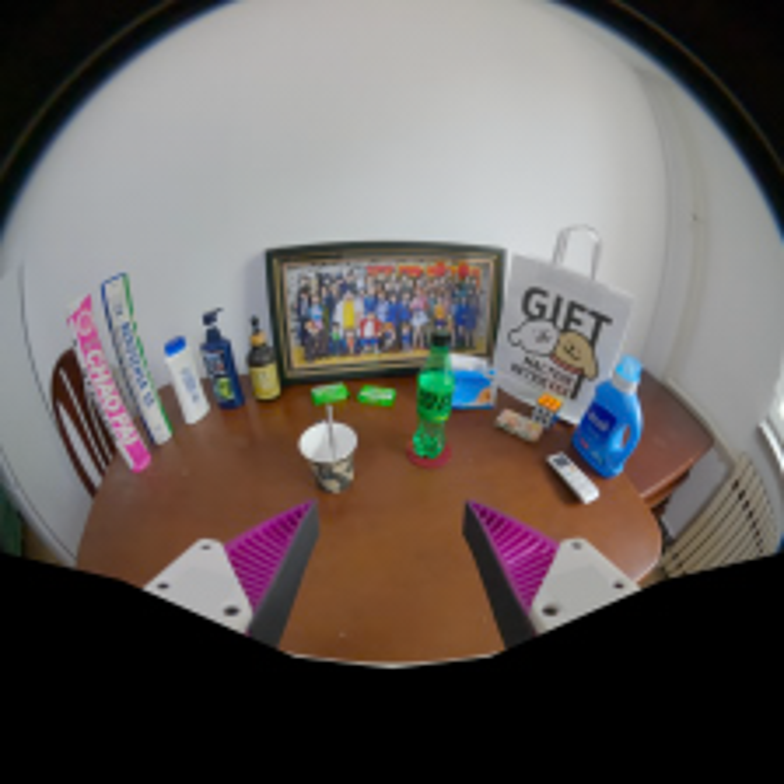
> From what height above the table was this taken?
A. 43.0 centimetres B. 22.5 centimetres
A
